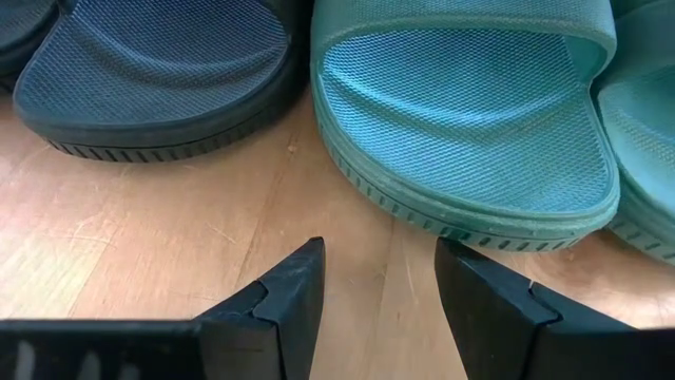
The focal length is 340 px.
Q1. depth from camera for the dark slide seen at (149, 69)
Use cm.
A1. around 12.1 centimetres

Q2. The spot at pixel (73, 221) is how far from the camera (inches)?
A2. around 4.5 inches

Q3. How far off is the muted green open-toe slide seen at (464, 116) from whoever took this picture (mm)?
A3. around 108 millimetres

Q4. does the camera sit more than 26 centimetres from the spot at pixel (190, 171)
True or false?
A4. false

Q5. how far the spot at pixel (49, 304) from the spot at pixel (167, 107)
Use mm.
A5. around 70 millimetres

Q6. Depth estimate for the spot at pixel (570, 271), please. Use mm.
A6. around 114 millimetres

